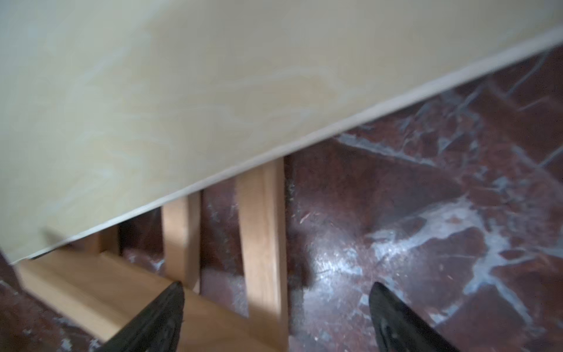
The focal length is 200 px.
Projected onto the approach axis, the distance from the fingertips to the wooden easel leg located at (182, 210) comes to 3 centimeters.
Relative to the jaws, the side-to-side position of the wooden easel leg located at (182, 210) is 6 centimeters to the left.
In the tool frame, the up-or-down offset from the tool line to the wooden easel leg located at (182, 210) is 2 centimeters up.
